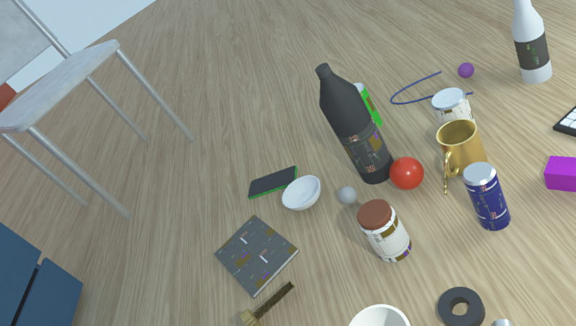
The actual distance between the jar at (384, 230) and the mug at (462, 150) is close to 23.9 cm.
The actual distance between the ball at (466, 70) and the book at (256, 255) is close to 70.0 cm.
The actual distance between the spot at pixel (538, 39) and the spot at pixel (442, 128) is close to 28.0 cm.
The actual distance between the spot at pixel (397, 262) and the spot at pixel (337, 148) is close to 43.2 cm.
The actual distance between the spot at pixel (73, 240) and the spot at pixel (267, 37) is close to 124.1 cm.
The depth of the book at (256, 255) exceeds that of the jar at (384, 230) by 25.8 cm.
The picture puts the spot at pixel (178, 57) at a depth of 267.1 cm.
